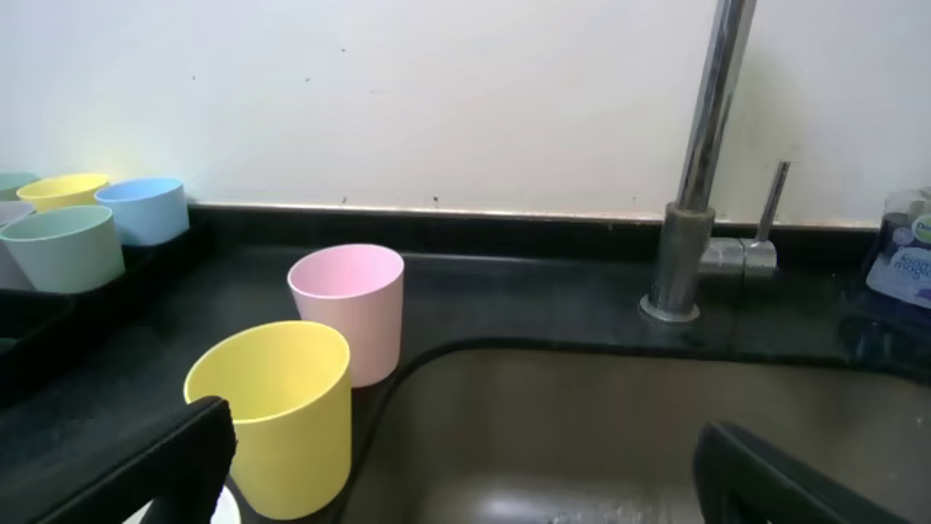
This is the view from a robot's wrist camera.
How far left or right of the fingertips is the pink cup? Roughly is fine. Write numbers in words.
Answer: Left: seven centimetres
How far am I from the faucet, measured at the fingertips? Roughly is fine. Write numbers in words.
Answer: Thirty-three centimetres
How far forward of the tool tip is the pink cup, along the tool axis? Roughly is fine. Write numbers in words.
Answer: Eighteen centimetres
